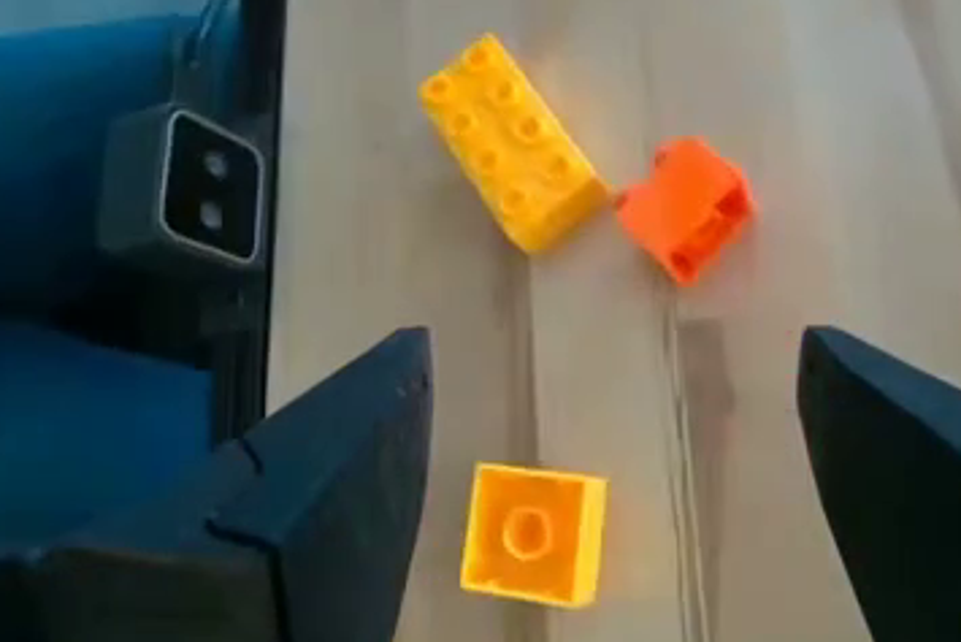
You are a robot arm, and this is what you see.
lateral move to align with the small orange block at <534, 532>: 13 millimetres to the left
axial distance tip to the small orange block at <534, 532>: 92 millimetres
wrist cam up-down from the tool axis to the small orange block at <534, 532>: 104 millimetres down
